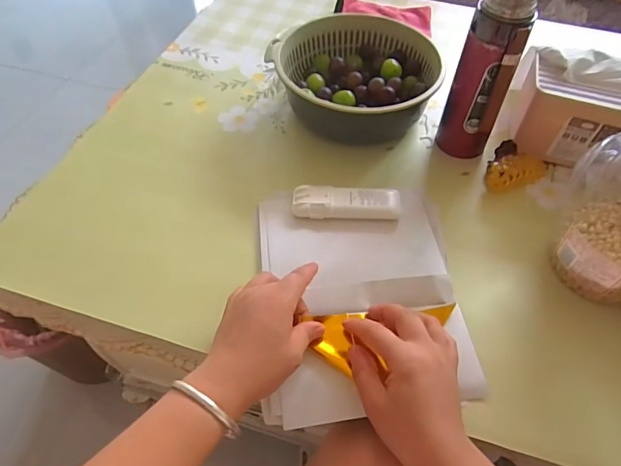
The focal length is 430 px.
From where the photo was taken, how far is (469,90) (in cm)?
50.5

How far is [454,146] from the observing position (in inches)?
22.38

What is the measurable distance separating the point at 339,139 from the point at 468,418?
0.385 metres

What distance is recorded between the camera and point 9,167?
1.386 metres

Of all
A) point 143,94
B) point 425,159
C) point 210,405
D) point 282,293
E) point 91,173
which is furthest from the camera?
point 143,94

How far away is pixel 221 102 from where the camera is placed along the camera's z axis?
2.135 ft

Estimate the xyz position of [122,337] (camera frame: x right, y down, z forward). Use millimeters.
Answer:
(-192, 108, 462)

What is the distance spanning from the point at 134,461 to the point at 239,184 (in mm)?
338

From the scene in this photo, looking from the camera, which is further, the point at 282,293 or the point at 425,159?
the point at 425,159

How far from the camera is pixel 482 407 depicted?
1.303 ft

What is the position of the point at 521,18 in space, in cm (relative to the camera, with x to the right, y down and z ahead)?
(22.0, -22.3, 43.7)

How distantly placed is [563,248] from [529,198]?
12.0 centimetres

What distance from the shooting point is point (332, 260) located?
1.557 feet

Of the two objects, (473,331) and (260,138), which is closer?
(473,331)

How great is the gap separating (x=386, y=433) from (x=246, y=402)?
0.370ft

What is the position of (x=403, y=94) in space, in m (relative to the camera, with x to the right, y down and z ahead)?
(0.137, -0.202, 0.625)

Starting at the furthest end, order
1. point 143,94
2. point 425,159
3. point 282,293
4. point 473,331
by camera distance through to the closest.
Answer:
1. point 143,94
2. point 425,159
3. point 473,331
4. point 282,293

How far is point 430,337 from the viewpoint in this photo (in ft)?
1.244

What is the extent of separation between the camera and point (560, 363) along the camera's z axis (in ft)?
1.360

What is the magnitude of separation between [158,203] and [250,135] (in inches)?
6.31

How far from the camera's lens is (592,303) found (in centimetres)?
45.0

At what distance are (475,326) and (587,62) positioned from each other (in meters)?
0.375
